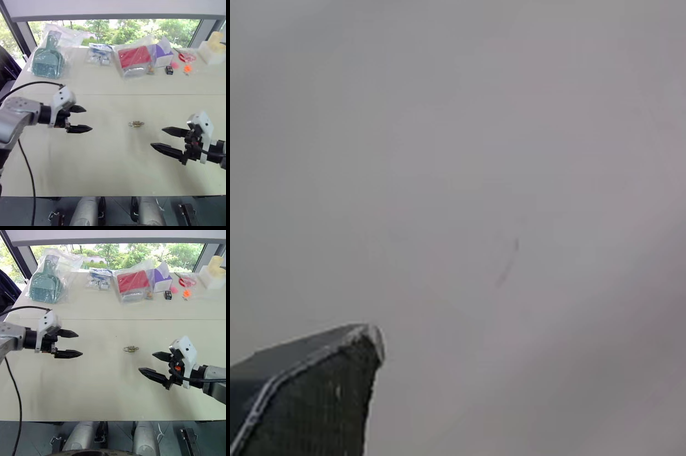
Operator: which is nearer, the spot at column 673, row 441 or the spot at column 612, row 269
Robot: spot at column 673, row 441
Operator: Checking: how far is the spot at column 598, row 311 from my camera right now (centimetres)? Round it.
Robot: 20
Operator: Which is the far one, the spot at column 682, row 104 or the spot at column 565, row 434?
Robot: spot at column 682, row 104
